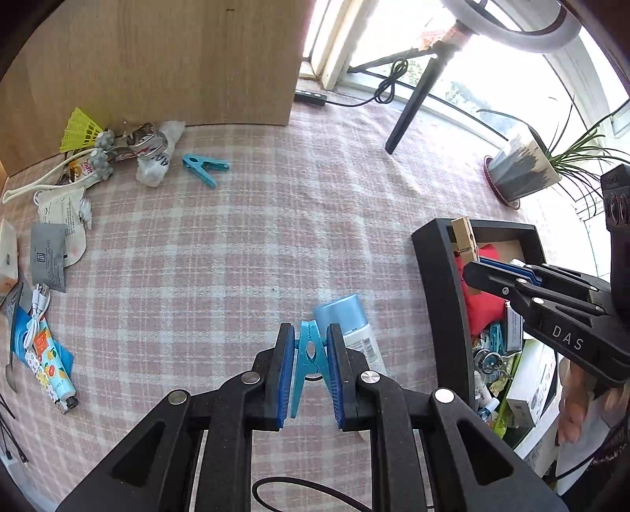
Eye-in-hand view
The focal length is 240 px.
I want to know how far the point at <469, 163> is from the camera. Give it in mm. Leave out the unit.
351
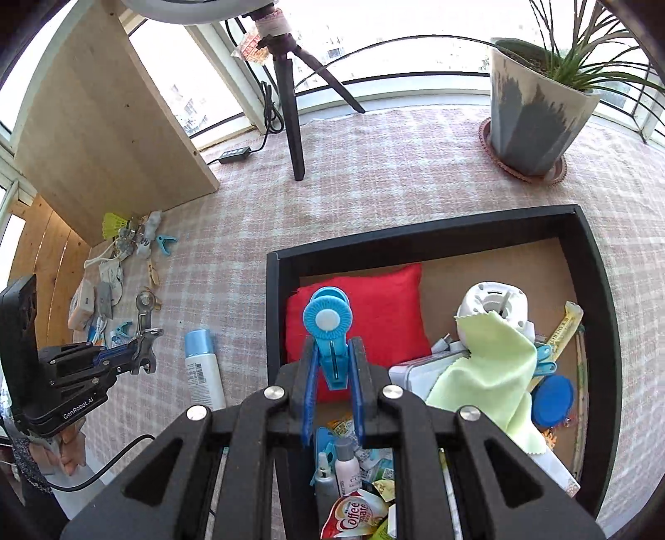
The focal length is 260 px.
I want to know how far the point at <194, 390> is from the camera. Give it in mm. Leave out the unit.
233
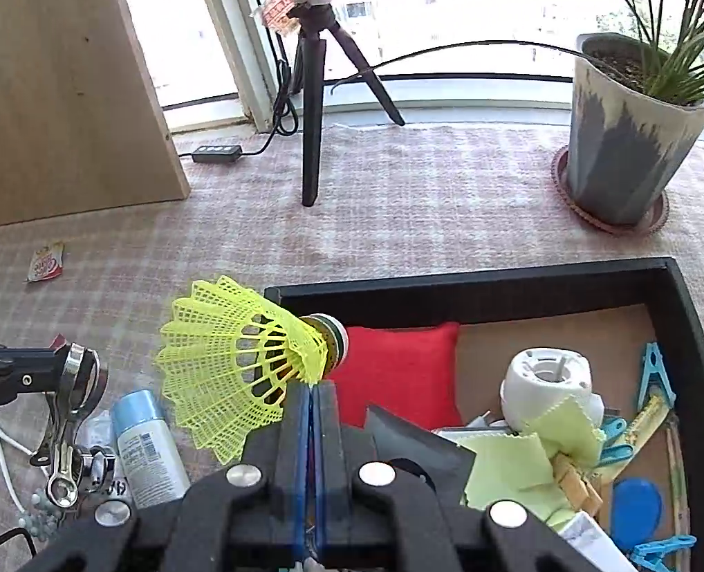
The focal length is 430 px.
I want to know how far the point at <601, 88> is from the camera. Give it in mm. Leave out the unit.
263
